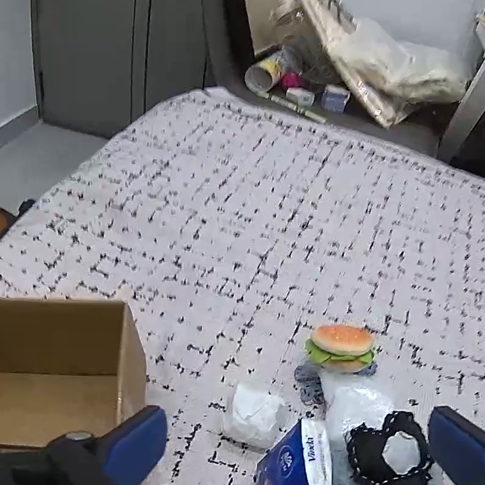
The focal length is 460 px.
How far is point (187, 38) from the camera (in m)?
1.129
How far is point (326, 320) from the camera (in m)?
0.432
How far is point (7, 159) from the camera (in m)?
1.267
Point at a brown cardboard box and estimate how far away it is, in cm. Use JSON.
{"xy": [16, 371], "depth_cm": 33.2}
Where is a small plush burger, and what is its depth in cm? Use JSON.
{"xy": [345, 349], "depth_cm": 34.3}
